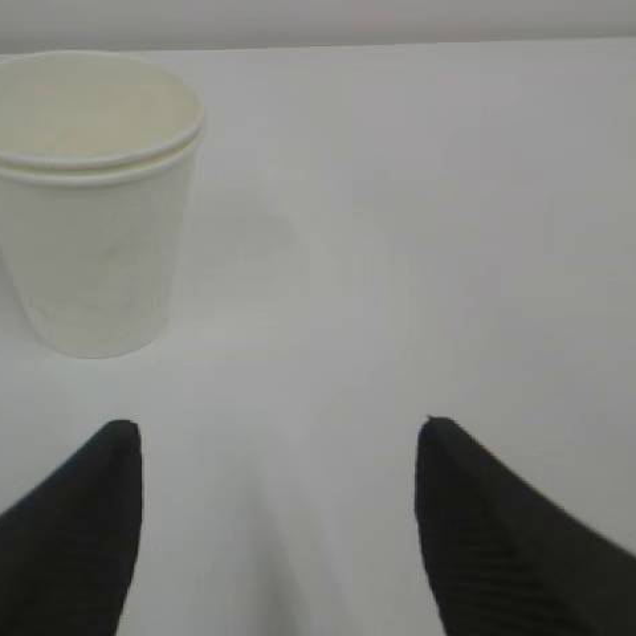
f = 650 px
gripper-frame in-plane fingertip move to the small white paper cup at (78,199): 5.6cm to the left, 3.3cm up
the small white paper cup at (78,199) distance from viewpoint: 18.3cm
